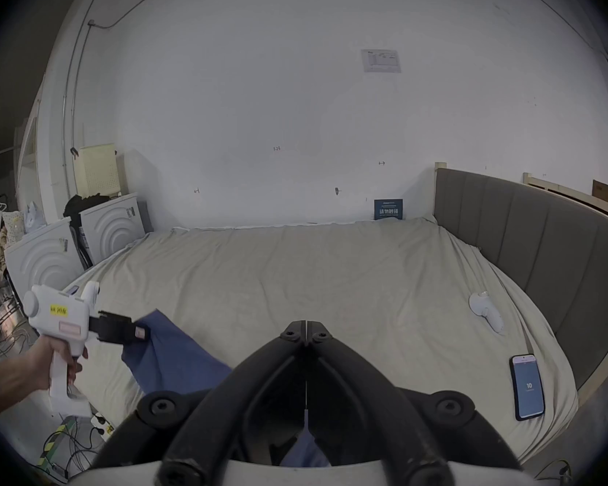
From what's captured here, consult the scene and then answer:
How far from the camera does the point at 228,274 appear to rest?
0.716 meters

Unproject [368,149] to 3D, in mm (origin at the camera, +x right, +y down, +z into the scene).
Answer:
(369, -535, 1076)

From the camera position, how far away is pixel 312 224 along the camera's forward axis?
4.010ft

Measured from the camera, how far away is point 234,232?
46.04 inches

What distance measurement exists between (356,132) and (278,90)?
1.747ft

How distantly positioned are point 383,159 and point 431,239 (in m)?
0.568

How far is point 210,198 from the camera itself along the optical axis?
1.348 metres

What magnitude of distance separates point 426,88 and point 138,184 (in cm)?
231.3

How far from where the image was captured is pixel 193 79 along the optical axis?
1016mm

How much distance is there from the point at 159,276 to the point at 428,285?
962mm

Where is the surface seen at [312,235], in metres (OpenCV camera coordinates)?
(0.043, -0.034, 1.007)

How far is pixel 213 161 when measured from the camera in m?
1.242

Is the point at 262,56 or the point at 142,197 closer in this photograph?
the point at 262,56

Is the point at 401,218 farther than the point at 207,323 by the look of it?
Yes

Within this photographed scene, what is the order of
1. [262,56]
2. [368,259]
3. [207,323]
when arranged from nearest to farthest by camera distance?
1. [207,323]
2. [368,259]
3. [262,56]

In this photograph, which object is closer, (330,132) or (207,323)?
(207,323)

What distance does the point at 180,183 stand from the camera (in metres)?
1.345

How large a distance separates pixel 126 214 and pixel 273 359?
5.935 feet

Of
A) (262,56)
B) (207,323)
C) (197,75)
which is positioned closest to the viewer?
(207,323)

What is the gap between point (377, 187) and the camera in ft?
3.778

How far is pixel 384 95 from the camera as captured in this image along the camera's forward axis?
0.931 metres

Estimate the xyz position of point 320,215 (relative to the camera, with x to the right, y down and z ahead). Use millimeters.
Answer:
(104, -170, 1271)

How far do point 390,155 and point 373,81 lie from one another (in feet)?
1.515
